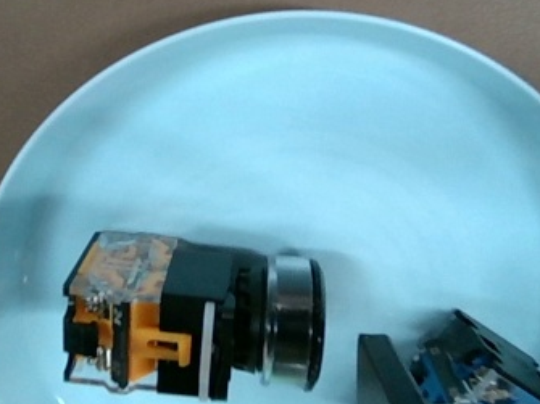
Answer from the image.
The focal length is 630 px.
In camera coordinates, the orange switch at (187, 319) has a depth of fifteen centimetres.
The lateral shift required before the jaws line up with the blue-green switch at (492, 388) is eight centimetres right.
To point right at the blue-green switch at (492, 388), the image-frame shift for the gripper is down.
